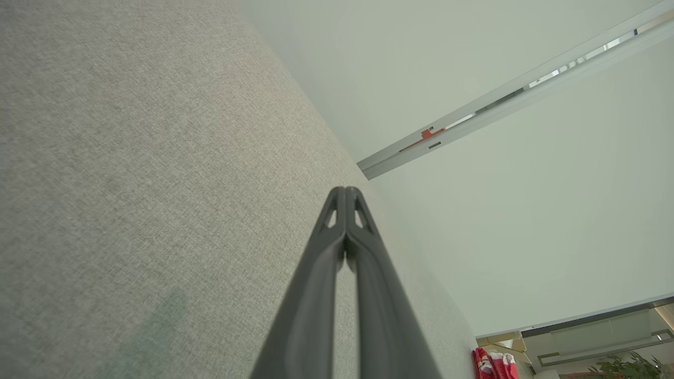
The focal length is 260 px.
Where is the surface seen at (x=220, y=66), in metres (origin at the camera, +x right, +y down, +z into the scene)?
(-0.123, -0.115, 0.260)

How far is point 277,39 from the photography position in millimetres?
667

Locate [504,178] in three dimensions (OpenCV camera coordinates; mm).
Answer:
(486, -2, 760)

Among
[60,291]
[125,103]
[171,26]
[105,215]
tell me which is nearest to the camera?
[60,291]

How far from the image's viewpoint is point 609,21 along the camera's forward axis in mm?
533

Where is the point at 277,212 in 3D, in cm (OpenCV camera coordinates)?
(-5.7, 3.0, 23.3)

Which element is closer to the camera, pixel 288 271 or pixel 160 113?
pixel 160 113

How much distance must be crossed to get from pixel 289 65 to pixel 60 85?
614 millimetres

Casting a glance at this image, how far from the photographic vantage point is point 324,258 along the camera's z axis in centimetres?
6.8

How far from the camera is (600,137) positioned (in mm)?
659

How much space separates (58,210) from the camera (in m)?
0.116

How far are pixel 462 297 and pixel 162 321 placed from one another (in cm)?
115.7

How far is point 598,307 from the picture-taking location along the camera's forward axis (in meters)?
0.951

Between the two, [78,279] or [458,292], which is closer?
[78,279]

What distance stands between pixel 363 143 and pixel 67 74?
67.6 centimetres

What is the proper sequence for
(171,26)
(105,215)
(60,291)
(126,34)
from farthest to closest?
(171,26)
(126,34)
(105,215)
(60,291)

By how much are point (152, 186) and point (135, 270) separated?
5.1 centimetres

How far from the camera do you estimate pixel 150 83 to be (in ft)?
0.606

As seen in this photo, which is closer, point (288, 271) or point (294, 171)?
point (288, 271)

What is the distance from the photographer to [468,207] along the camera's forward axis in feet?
2.719

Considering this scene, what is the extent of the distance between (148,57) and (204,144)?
3.17 inches

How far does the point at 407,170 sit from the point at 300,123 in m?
0.527

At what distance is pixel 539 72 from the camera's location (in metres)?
0.614
